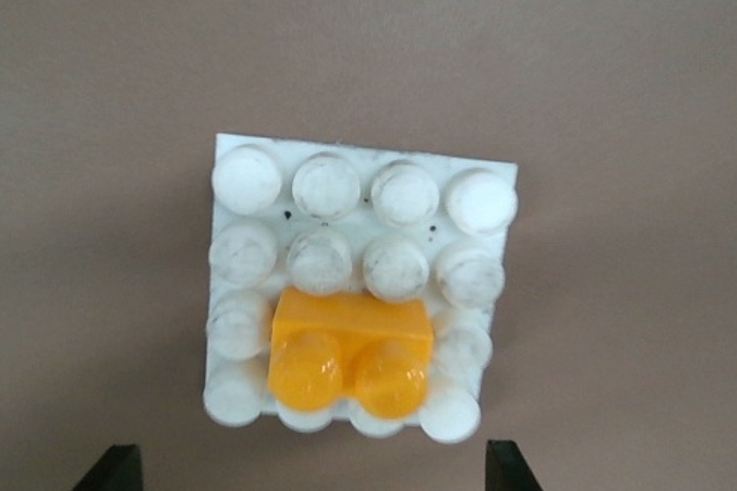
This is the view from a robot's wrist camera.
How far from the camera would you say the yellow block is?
Its depth is about 0.211 m.
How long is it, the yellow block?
About 0.057 m.
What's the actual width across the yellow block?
Maybe 0.039 m.
